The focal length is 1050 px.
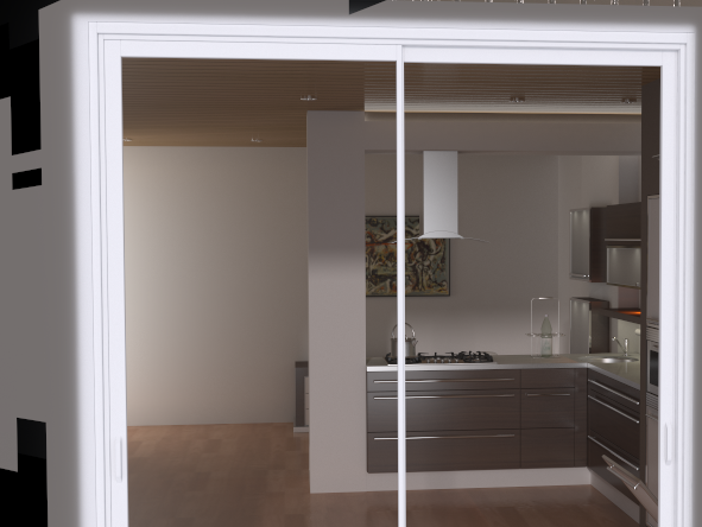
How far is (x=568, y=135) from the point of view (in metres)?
7.52

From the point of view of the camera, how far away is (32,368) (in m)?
3.94

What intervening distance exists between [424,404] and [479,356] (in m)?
0.53

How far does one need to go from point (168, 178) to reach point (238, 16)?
6.47 meters

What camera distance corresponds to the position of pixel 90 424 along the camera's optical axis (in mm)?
3954

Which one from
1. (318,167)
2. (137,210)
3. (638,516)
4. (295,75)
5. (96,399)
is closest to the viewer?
(96,399)

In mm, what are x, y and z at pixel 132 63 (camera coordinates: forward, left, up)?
(5456, 1110, 1019)

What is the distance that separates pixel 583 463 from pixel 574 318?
5.27 feet

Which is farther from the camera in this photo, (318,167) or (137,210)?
(137,210)

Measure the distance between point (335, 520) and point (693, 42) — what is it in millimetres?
3942

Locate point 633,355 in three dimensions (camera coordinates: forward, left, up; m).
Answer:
(7.92, -2.15, -0.70)

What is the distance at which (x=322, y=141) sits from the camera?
7.42 metres

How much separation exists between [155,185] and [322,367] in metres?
3.60

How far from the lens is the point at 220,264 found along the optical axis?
10.3 m

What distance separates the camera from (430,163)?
754 centimetres

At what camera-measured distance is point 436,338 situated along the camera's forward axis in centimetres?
1046

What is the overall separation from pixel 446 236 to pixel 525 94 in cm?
139

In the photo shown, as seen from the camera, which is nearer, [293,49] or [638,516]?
[293,49]

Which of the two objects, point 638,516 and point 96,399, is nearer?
point 96,399

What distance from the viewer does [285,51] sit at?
399 cm

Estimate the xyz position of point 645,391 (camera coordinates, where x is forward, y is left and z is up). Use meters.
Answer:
(6.11, -1.74, -0.75)

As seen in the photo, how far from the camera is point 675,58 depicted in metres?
4.11

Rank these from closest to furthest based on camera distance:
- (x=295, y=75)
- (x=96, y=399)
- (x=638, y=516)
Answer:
(x=96, y=399)
(x=295, y=75)
(x=638, y=516)
